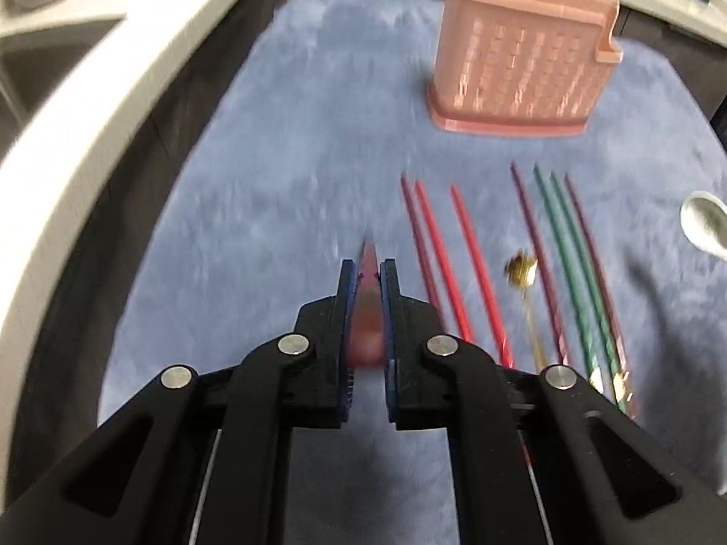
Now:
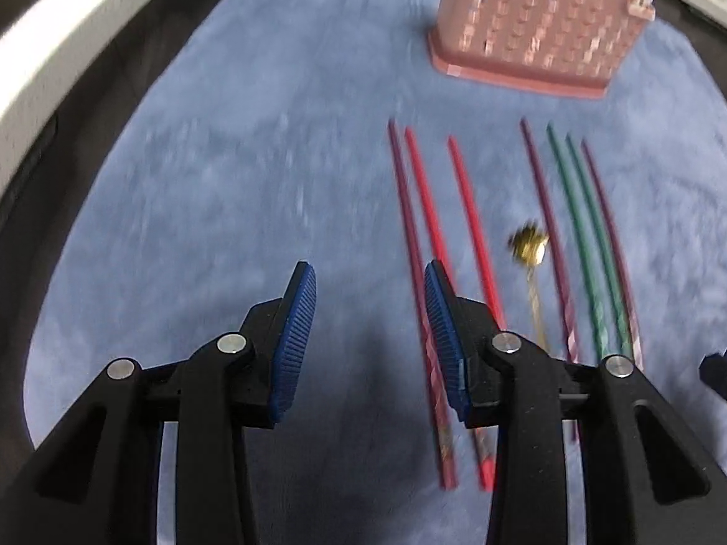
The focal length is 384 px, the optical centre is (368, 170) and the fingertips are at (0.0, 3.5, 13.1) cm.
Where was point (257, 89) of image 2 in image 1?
[288, 153]
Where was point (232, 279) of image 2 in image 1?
[287, 313]
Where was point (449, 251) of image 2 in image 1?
[458, 280]
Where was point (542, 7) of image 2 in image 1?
[521, 66]
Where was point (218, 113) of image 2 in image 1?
[256, 176]
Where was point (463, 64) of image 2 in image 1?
[458, 118]
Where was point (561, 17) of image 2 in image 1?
[538, 72]
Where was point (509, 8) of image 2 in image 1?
[493, 70]
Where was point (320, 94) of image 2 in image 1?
[341, 155]
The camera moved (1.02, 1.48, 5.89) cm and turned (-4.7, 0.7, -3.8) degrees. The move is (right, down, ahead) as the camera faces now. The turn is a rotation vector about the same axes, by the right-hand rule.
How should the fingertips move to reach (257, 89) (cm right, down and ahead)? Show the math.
Same point in image 1: (288, 153)
Lens distortion: too large to triangulate
Depth by eye ≈ 28.7 cm
Right of the camera ≈ -8.6 cm
Down from the camera ≈ -6.4 cm
Offset = (right, down, depth) - fingertips = (-8.6, -6.4, 28.7) - (0.0, 3.5, 13.1) = (-8.6, -9.9, 15.6) cm
Between the fingers? no
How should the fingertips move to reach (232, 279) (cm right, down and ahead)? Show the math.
Same point in image 1: (287, 313)
Lens distortion: too large to triangulate
Depth by eye ≈ 20.2 cm
Right of the camera ≈ -7.7 cm
Down from the camera ≈ 6.2 cm
Offset = (right, down, depth) - fingertips = (-7.7, 6.2, 20.2) - (0.0, 3.5, 13.1) = (-7.7, 2.7, 7.1) cm
Between the fingers? no
